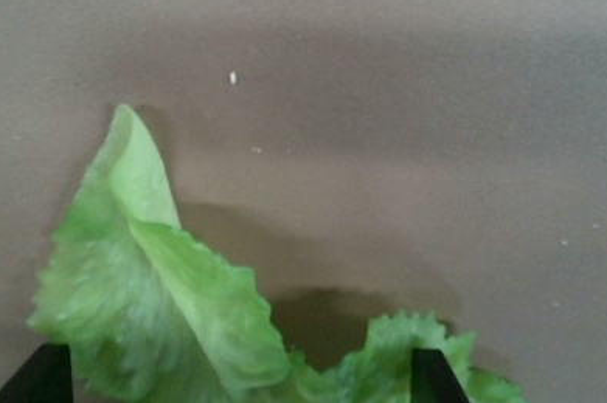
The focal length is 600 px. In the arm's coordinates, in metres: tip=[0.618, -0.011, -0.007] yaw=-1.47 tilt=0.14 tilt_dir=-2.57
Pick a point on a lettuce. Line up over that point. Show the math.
Lettuce: at (204, 375)
Where the gripper would land: (247, 363)
Error right in the picture ≈ -0.010 m
Error up in the picture ≈ 0.006 m
Picture right, in the arm's axes = (cos(yaw), sin(yaw)) = (cos(-1.47), sin(-1.47)) = (0.101, -0.995)
Picture up, in the arm's axes = (-sin(yaw), cos(yaw)) = (0.995, 0.101)
Move = error right × picture right + error up × picture up = -0.010 × (0.101, -0.995) + 0.006 × (0.995, 0.101) = (0.005, 0.011) m
Goal = tip + move = (0.618, -0.011) + (0.005, 0.011) = (0.623, 0.000) m
Distance to move = √(0.005² + 0.011²) = 0.012 m
Lined up already (within 0.02 m)? 0.012 < 0.02, so yes
